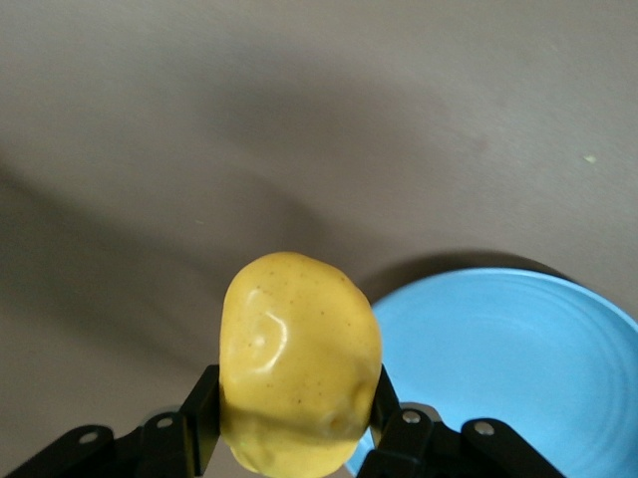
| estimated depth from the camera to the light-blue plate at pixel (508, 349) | 9.0 in |
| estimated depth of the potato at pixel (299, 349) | 4.9 in |
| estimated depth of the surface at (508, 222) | 8.3 in |
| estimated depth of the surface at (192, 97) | 8.8 in |
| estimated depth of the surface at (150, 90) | 9.0 in |
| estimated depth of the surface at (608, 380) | 8.7 in |
